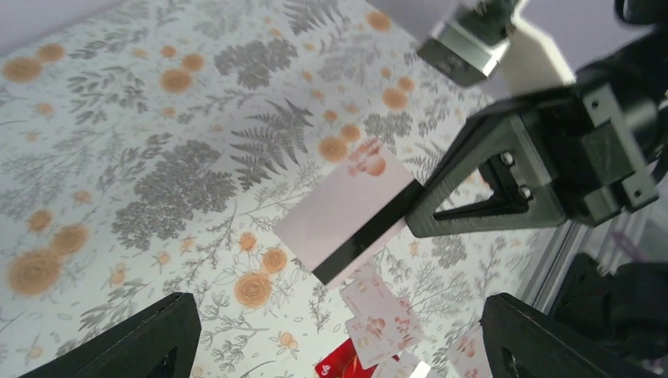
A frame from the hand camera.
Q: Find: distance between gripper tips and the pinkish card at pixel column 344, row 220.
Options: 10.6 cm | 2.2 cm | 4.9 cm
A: 10.6 cm
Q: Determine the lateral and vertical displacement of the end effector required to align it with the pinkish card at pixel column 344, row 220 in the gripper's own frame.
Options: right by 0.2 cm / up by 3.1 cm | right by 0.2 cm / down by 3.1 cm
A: right by 0.2 cm / down by 3.1 cm
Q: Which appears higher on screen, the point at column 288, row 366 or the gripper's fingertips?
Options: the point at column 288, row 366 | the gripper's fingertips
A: the gripper's fingertips
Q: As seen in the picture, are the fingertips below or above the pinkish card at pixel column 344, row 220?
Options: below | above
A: below
